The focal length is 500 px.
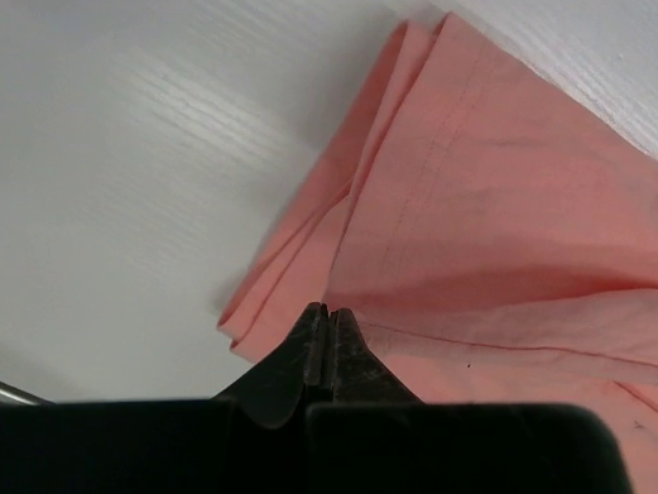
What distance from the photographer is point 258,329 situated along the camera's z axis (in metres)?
0.26

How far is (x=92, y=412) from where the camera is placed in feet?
0.12

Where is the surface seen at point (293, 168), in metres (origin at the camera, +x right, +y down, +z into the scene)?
(-0.016, -0.035, 0.225)

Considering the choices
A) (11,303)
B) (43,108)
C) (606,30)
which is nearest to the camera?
(606,30)

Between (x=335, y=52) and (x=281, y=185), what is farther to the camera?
(x=281, y=185)

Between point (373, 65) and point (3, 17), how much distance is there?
0.484 ft

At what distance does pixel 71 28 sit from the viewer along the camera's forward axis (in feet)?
0.67

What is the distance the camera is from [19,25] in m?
0.20

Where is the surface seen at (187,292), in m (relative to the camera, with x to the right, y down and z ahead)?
(-0.072, 0.023, 0.254)

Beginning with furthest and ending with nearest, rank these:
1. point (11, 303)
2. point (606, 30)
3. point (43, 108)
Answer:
point (11, 303)
point (43, 108)
point (606, 30)

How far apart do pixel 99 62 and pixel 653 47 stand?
228mm

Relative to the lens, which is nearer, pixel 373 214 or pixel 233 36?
pixel 233 36

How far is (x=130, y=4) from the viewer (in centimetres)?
19.9

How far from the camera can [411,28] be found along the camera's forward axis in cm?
19.7

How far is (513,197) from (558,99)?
4.5 cm

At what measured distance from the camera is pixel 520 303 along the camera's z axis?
24.4cm

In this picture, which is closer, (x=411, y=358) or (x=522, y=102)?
(x=522, y=102)

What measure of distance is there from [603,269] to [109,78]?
0.790ft

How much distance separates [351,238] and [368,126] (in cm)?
5.1

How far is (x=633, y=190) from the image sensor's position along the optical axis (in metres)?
0.22

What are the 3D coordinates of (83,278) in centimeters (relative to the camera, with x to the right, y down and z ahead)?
(-12.3, 1.6, 25.2)

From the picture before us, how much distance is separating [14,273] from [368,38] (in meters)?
0.20

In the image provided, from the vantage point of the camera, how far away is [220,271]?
0.25 m
